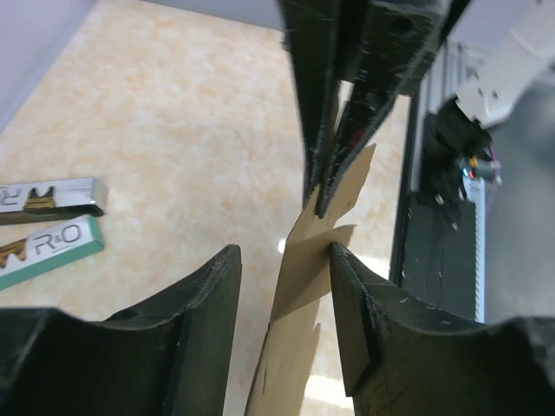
**Would a 40 centimetres advance of the TCP along its approach vector fall short of the box at (72, 240)? Answer yes or no.**
no

**What left-right shift would put the TCP in line with the box at (72, 240)? Reply in plain English.**
30.2 centimetres to the left, roughly.

